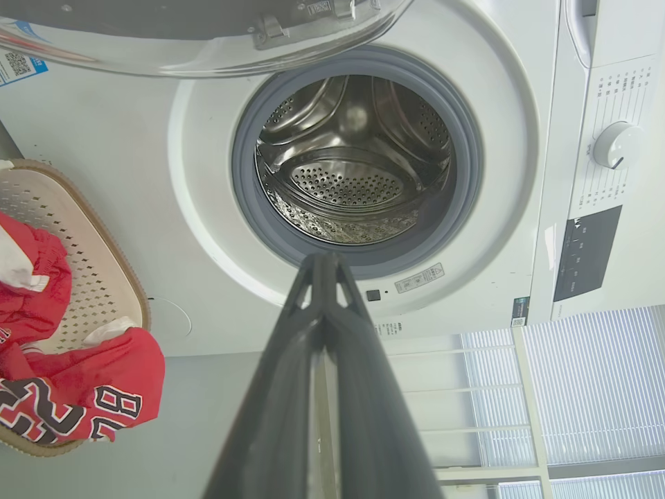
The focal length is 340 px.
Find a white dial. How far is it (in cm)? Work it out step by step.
Position in the image: (614, 143)
Edge pixels: (611, 168), (622, 121)
Apparent size = sqrt((622 - 611)**2 + (168 - 121)**2) = 48 px
Physical size ~ 5.7 cm
Depth = focal length * physical size / apparent size = 340 * 5.7 / 48 = 40.4 cm
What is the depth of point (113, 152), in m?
0.454
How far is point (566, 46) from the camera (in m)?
0.356
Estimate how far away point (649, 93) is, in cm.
39.0
